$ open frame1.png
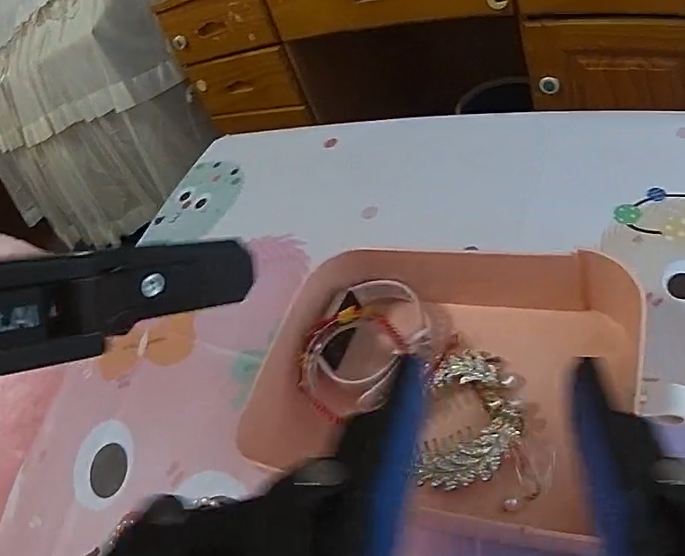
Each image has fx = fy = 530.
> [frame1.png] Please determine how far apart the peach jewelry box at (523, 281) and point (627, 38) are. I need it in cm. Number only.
65.2
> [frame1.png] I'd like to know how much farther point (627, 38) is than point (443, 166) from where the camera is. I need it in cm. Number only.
28.9
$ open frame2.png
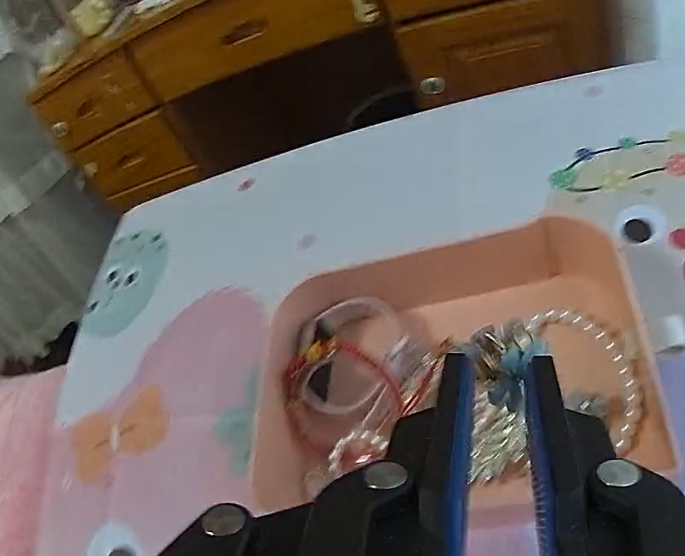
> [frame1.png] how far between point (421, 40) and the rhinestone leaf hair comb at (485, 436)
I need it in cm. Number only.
115.3
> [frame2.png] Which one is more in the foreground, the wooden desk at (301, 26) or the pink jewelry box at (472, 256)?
pink jewelry box
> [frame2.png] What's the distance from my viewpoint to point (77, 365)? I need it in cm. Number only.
41.6
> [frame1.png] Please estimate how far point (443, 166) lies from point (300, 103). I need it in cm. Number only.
81.5
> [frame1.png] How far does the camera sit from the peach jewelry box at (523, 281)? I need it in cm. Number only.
25.2
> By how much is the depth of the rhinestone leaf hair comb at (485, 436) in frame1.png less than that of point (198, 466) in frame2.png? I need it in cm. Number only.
7.8
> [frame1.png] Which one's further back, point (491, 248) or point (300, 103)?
point (300, 103)
